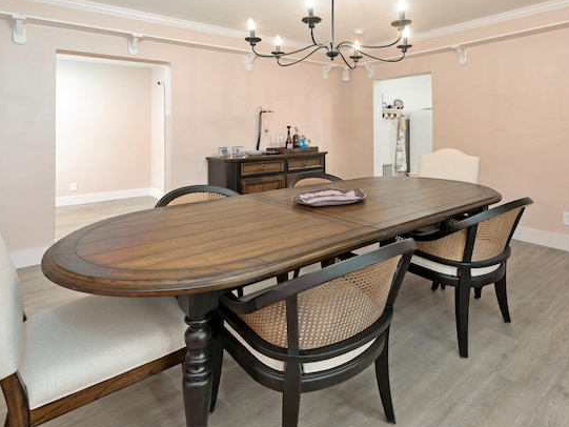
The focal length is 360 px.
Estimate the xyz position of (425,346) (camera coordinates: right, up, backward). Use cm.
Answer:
(78, -74, -200)

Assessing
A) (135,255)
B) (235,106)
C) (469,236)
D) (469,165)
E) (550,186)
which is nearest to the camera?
(135,255)

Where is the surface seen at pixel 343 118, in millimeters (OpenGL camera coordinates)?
(900, 1449, -5492)

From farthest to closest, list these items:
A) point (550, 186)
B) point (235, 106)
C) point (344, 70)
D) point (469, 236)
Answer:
1. point (344, 70)
2. point (235, 106)
3. point (550, 186)
4. point (469, 236)

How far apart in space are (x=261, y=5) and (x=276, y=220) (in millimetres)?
2548

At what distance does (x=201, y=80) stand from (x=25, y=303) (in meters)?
2.72

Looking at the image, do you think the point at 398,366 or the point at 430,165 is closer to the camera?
the point at 398,366

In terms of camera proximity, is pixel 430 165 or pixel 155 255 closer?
pixel 155 255

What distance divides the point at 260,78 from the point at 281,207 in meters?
3.08

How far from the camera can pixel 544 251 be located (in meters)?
3.49

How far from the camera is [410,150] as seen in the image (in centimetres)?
727

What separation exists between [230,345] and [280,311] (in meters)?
0.33

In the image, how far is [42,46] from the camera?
3.22 metres

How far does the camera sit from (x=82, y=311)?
1375 millimetres

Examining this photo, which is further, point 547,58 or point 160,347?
point 547,58

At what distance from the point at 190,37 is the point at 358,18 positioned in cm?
175

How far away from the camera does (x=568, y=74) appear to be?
3.36m

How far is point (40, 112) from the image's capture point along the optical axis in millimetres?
3279

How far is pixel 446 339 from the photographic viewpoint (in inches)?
80.8

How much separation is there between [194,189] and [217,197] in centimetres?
16

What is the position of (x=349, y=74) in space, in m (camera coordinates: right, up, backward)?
(0.98, 2.08, -5.37)

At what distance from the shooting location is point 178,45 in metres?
3.88

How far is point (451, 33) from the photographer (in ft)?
13.3
